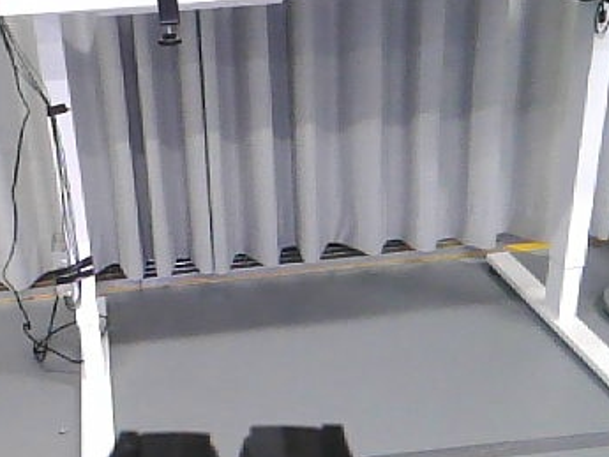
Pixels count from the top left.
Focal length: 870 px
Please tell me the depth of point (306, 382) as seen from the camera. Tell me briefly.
The camera is 1.81m from point (306, 382).
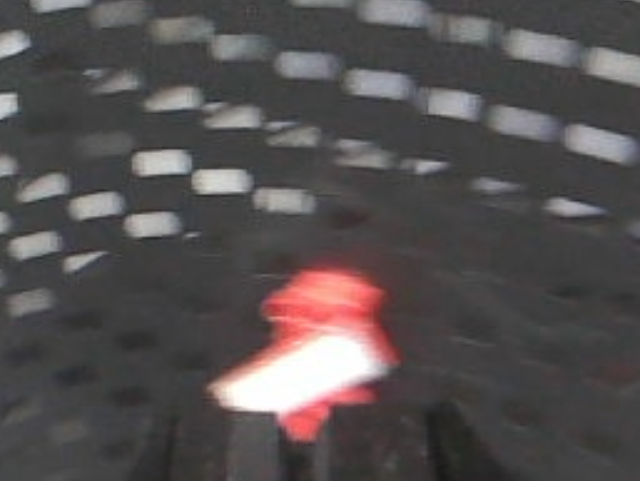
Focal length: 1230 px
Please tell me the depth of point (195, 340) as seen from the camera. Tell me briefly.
The camera is 0.30m from point (195, 340).
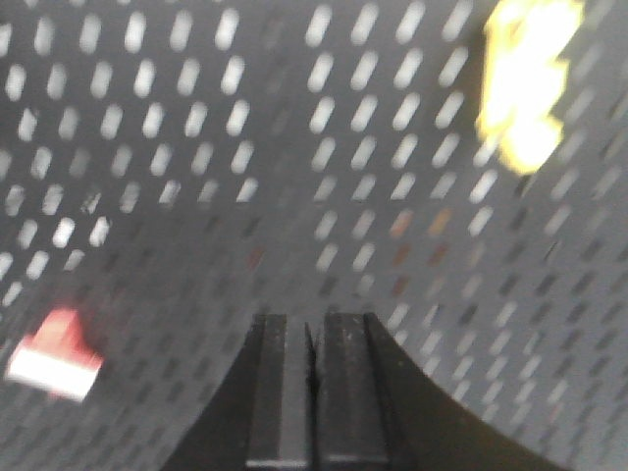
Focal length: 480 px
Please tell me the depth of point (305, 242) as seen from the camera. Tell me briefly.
The camera is 0.20m from point (305, 242).
